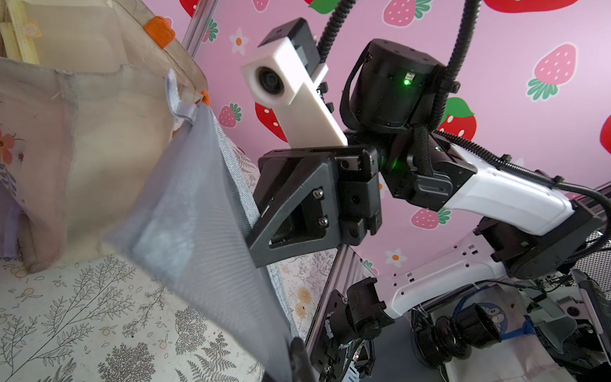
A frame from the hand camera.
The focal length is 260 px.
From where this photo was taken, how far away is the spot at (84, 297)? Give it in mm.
322 mm

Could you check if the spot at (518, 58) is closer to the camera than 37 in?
yes

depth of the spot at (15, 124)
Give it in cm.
24.6 cm

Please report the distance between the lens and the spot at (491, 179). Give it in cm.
27.2 cm

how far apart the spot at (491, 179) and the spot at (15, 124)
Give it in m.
0.475 m

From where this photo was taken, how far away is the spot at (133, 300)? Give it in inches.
14.0 in

